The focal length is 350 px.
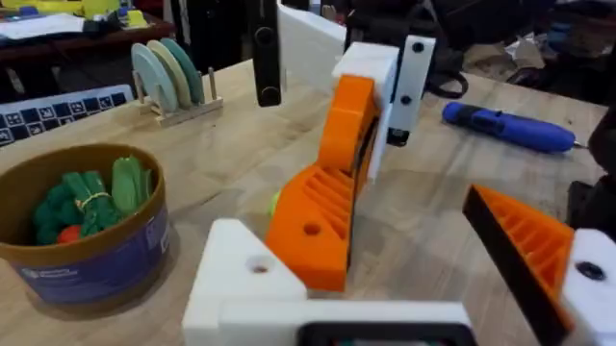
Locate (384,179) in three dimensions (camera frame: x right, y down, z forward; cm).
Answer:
(11.2, 0.4, 49.4)

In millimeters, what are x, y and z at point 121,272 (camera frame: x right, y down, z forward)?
(-147, 77, 280)

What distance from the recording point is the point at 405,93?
0.829ft

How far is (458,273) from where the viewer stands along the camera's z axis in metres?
0.36

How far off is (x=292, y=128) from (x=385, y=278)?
0.32 metres

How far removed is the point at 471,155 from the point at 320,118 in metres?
0.26

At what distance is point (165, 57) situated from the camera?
1.807ft

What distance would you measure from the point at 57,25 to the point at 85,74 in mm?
182

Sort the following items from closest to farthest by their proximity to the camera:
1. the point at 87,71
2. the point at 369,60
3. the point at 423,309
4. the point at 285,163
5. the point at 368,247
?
the point at 423,309
the point at 369,60
the point at 368,247
the point at 285,163
the point at 87,71

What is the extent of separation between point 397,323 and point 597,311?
5.8cm

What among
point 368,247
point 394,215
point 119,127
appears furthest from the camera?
point 119,127

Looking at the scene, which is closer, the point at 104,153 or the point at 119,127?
the point at 104,153

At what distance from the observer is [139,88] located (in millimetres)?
598

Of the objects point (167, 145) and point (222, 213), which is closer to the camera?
point (222, 213)

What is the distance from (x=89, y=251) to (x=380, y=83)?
0.23 meters

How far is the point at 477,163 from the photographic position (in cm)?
54.3

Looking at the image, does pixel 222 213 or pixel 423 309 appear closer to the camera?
pixel 423 309

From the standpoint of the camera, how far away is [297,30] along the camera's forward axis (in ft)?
1.01

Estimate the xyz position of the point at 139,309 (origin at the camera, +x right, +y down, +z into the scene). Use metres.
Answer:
(-0.147, 0.118, 0.309)

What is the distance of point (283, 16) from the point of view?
1.036ft

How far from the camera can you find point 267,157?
521mm

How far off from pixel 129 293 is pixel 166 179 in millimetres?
192

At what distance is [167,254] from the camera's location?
36.2 cm
